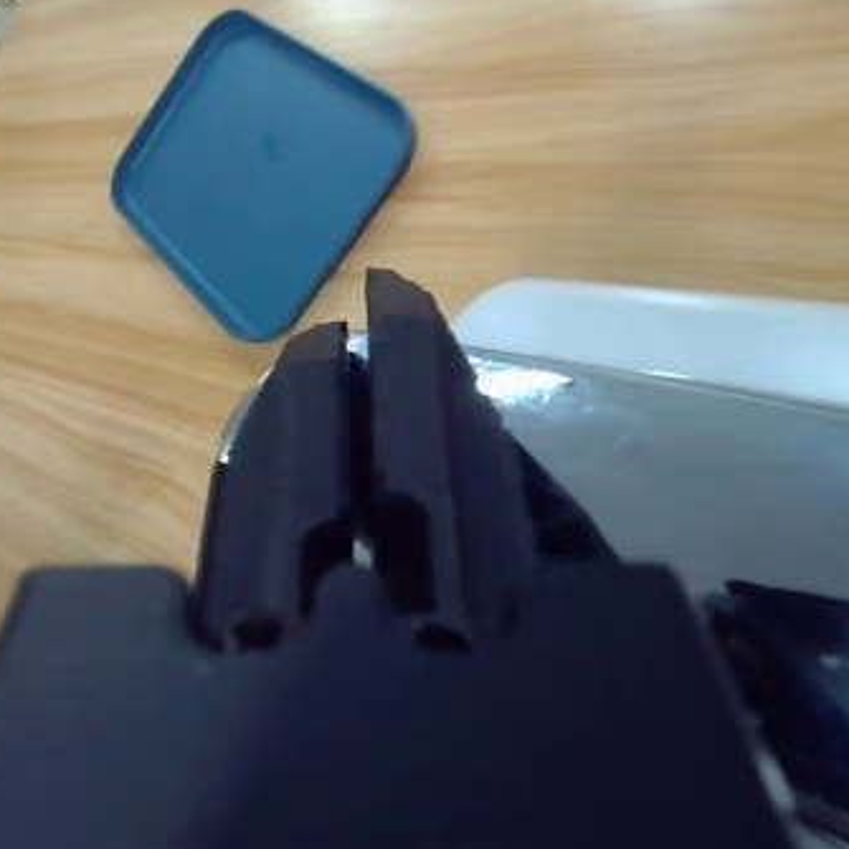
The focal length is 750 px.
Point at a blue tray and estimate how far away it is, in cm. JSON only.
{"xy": [264, 158], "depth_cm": 48.5}
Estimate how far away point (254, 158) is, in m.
0.49
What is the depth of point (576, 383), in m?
0.12
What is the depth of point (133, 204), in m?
0.55
